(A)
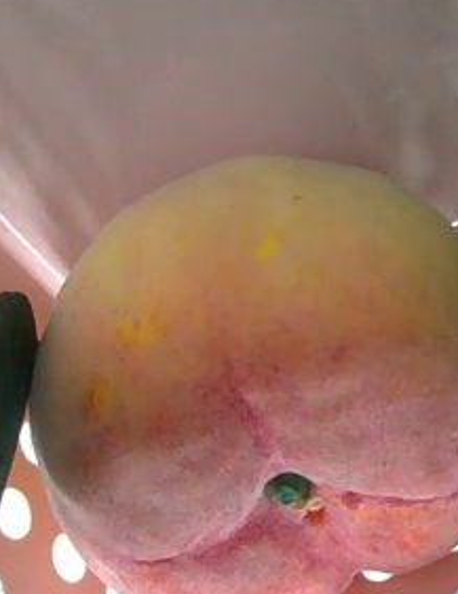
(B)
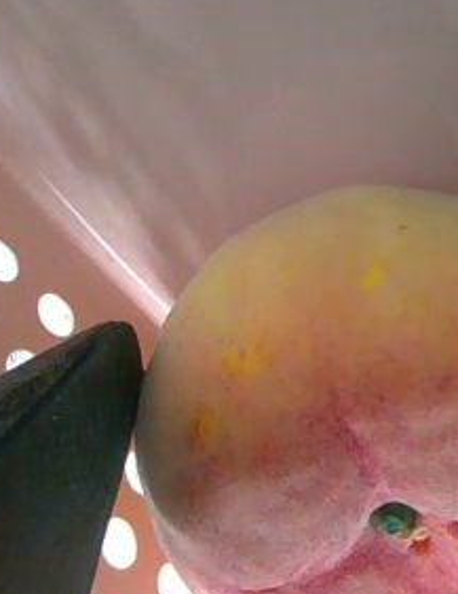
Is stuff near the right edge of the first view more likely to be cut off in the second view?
yes
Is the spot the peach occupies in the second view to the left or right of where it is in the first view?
right
